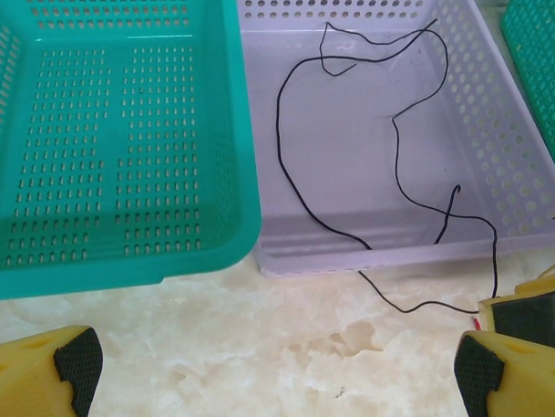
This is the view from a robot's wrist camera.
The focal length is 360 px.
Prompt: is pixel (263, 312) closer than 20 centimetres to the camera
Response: No

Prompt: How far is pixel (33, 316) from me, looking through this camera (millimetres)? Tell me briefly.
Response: From the lens, pixel (33, 316) is about 289 millimetres away.

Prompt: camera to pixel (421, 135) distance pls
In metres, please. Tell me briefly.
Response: From the viewpoint of this photo, pixel (421, 135) is 0.397 metres away.

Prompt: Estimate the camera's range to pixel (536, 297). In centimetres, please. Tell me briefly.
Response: Relative to the camera, pixel (536, 297) sits at a depth of 17.5 centimetres.

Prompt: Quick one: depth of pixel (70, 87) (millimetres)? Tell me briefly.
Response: The depth of pixel (70, 87) is 384 millimetres.

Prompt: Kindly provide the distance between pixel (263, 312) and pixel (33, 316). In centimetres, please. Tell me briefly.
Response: The actual distance between pixel (263, 312) and pixel (33, 316) is close to 19.0 centimetres.

